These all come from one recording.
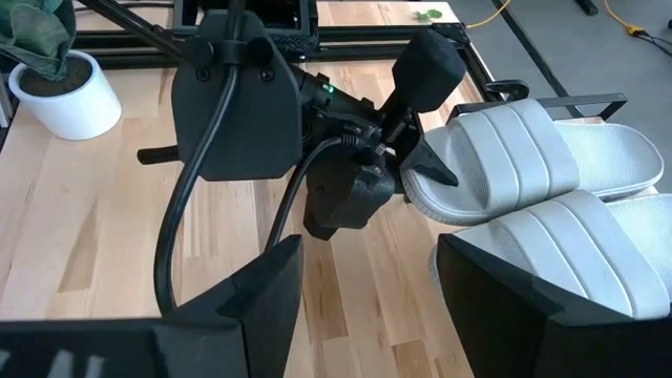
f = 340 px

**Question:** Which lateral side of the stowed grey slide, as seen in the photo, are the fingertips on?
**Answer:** left

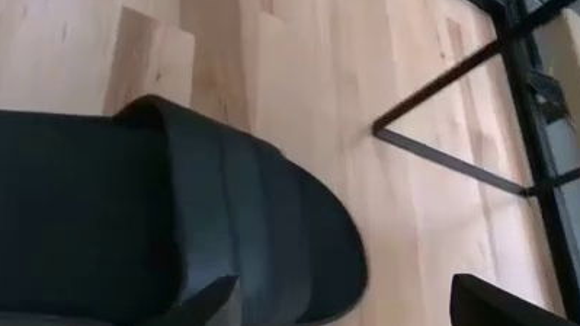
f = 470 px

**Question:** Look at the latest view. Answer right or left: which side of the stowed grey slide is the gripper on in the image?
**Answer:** right

